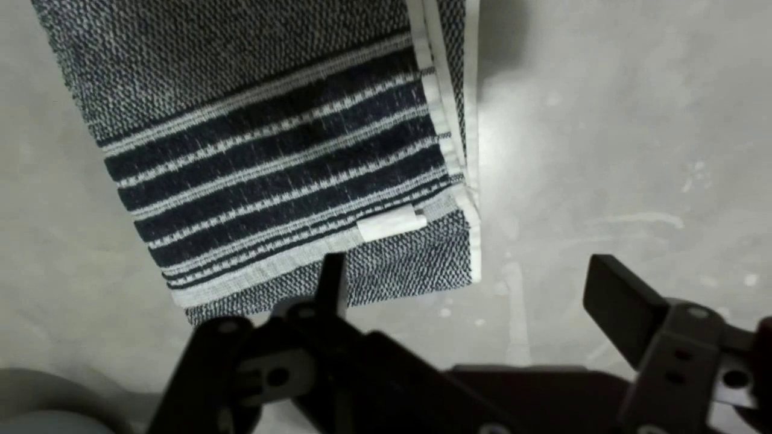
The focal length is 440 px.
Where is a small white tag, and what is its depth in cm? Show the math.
Pixel: (390, 223)
Opposite edges: (361, 233), (421, 214)
Apparent size = √((421 − 361)² + (233 − 214)²) = 63 px
Real size ≈ 3.7 cm
Depth = focal length × real size / apparent size = 440 × 3.7 / 63 = 25.8 cm
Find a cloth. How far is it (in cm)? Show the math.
Pixel: (253, 78)
Opposite edges: (104, 163), (477, 160)
Apparent size = √((477 − 104)² + (163 − 160)²) = 373 px
Real size ≈ 21.4 cm
Depth = focal length × real size / apparent size = 440 × 21.4 / 373 = 25.2 cm
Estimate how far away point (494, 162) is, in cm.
28.4
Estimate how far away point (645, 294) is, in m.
0.128
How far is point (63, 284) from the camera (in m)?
0.339
